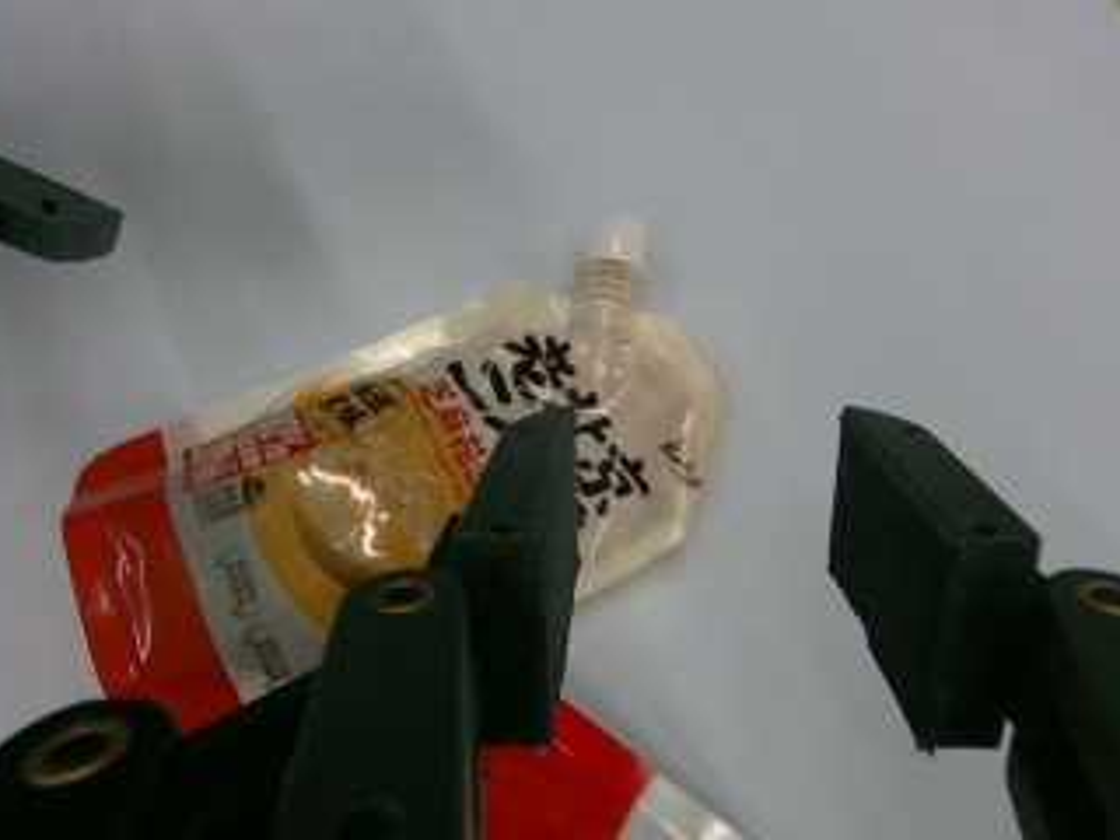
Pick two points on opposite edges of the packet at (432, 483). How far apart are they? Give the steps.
Physical size: about 16.1 cm
Edges: (87, 642), (701, 360)
Apparent size = sqrt((701 - 87)^2 + (642 - 360)^2) = 676 px
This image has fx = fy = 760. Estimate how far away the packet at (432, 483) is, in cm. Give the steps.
Depth = focal length * physical size / apparent size = 760 * 16.1 / 676 = 18.1 cm
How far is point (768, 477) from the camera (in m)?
0.213
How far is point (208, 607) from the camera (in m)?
0.164
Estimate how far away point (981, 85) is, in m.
0.305
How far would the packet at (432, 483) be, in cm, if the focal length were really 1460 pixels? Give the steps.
Depth = focal length * physical size / apparent size = 1460 * 16.1 / 676 = 34.8 cm
